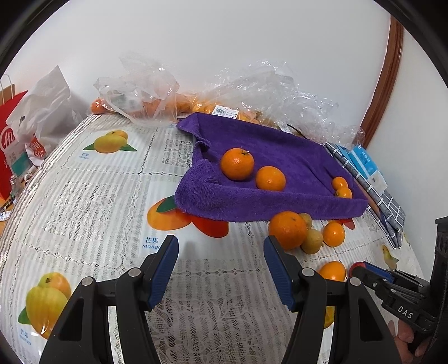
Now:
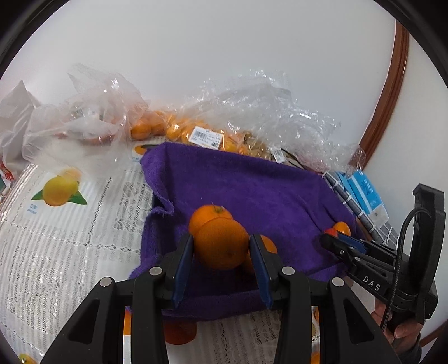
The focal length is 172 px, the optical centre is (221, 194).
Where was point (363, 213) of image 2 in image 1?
[359, 174]
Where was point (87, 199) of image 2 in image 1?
[136, 148]
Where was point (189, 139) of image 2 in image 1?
[212, 114]
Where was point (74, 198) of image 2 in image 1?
[124, 148]
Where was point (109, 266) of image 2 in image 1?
[160, 184]
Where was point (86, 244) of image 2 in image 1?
[139, 173]
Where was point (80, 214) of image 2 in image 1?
[132, 157]
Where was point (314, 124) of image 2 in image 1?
[314, 104]
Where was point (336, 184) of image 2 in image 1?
[334, 151]
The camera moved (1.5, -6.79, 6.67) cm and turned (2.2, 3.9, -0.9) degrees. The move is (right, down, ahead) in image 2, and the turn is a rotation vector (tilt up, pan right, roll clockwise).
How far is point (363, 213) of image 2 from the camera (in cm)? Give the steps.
Same point in image 1: (359, 174)
Lens distortion: too large to triangulate
Estimated depth: about 26.1 cm
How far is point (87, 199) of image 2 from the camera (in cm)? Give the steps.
Same point in image 1: (136, 148)
Lens distortion: too large to triangulate
Estimated depth: about 15.5 cm
